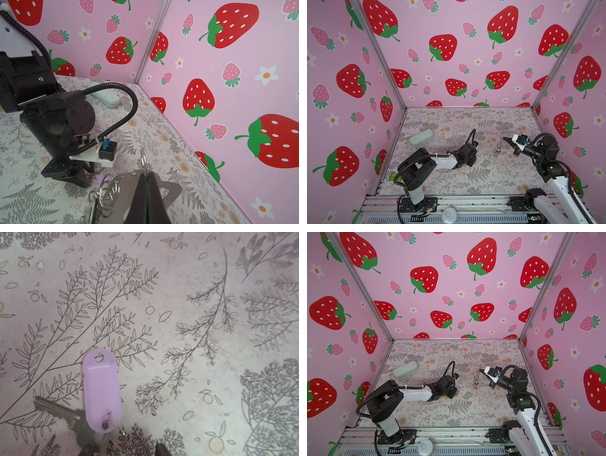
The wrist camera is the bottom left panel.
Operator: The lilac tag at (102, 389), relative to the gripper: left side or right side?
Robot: Left.
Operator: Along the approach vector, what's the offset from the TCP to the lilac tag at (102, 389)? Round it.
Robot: 3 cm.
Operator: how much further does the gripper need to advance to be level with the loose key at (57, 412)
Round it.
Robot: 2 cm.
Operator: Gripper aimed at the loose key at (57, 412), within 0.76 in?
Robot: No.
